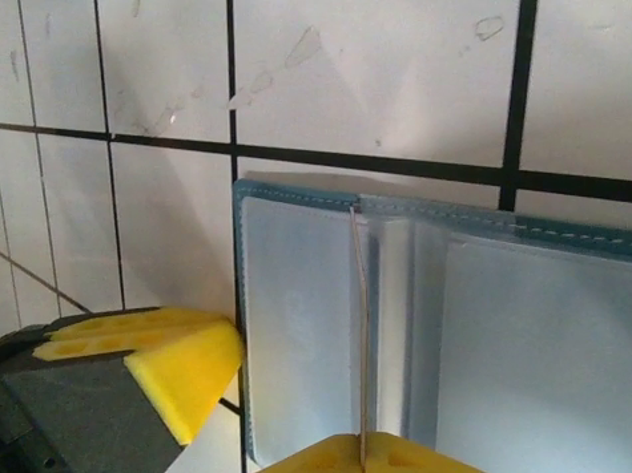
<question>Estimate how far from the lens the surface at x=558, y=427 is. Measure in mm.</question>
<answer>Roughly 98 mm.</answer>
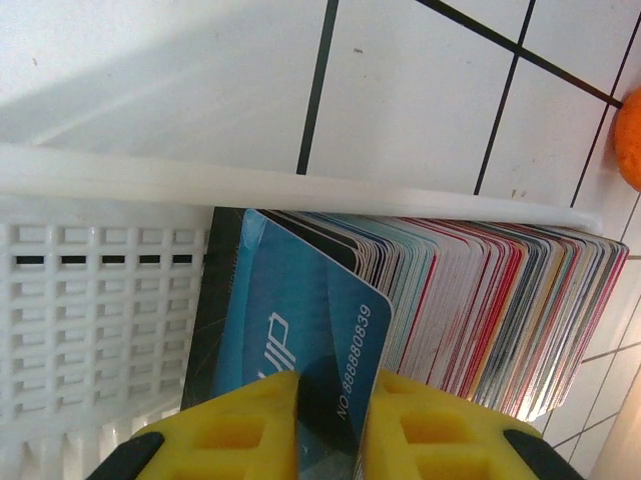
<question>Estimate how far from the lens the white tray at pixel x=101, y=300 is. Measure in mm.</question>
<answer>Roughly 113 mm.</answer>
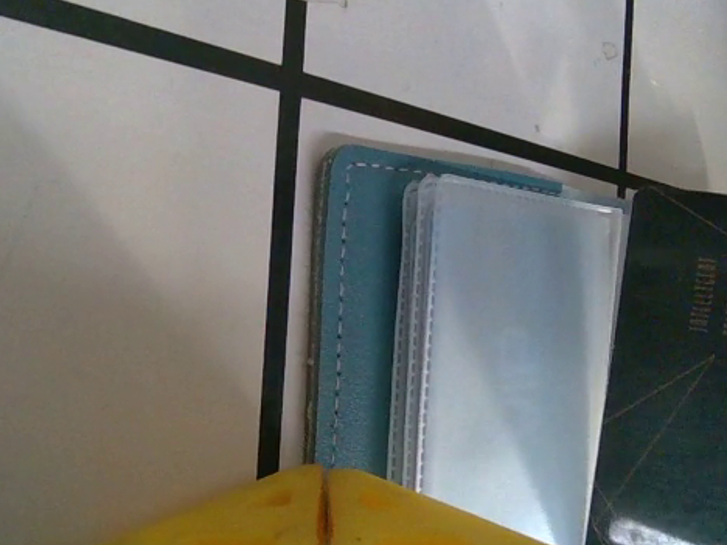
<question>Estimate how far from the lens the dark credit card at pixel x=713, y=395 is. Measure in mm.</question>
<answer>Roughly 126 mm.</answer>
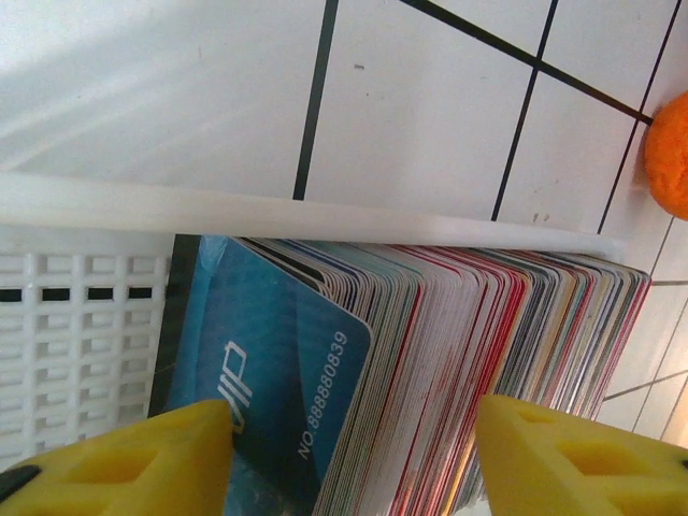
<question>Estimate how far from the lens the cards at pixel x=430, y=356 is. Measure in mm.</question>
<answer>Roughly 101 mm.</answer>
